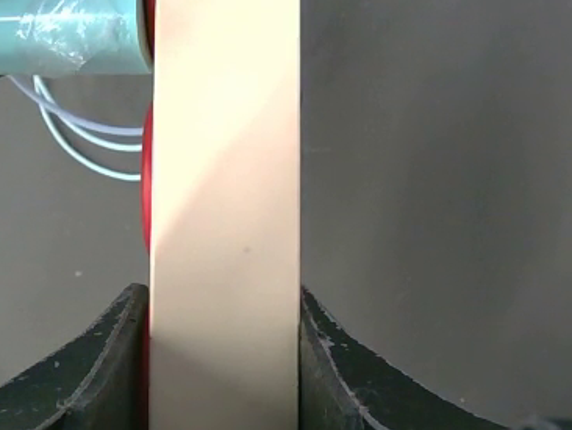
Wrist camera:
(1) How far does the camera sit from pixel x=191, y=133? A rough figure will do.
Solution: 0.12 metres, roughly.
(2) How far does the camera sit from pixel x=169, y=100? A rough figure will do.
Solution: 0.12 metres, roughly.
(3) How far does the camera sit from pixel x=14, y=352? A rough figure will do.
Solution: 0.30 metres, roughly.
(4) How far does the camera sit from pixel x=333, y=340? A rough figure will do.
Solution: 0.11 metres, roughly.
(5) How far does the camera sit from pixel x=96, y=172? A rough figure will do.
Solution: 0.30 metres, roughly.
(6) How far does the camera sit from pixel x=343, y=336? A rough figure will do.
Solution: 0.12 metres, roughly.
